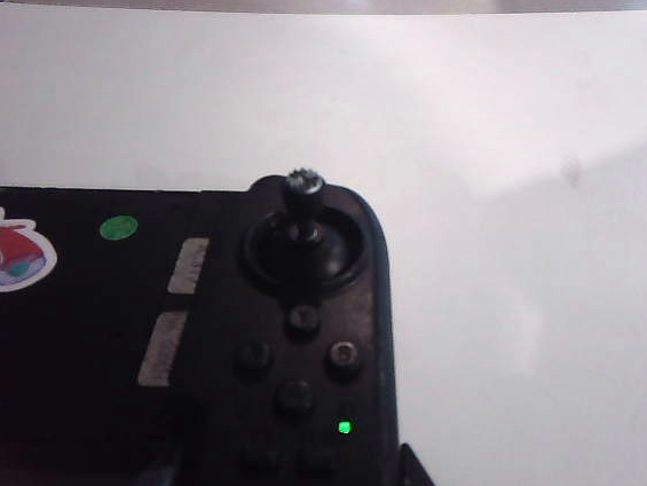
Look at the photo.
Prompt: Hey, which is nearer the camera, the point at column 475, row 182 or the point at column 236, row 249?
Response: The point at column 236, row 249

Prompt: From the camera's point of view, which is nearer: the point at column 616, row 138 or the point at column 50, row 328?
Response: The point at column 50, row 328

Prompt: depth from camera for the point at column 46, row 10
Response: 27.5 centimetres

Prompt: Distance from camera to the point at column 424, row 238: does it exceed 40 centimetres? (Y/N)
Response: N

